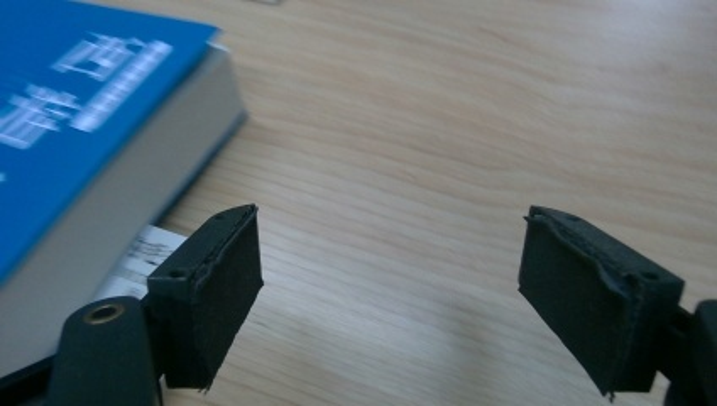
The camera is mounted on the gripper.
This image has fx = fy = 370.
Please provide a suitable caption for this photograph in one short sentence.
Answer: A robotic gripper is poised above a wooden surface near a thick book.
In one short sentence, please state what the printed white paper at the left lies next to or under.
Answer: The printed white paper lies partly under the thick blue book.
What depth does the camera see the point seen at (x=147, y=249) at? Use a full sentence.
Answer: The point seen at (x=147, y=249) appears at a camera distance of 13.3 centimetres.
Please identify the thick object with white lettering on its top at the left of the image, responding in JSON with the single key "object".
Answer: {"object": "book"}
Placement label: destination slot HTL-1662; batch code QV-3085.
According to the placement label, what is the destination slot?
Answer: HTL-1662
i need the depth for pixel (x=469, y=134)
Tell me briefly.
Answer: Pixel (x=469, y=134) sits 16.9 centimetres from the camera.
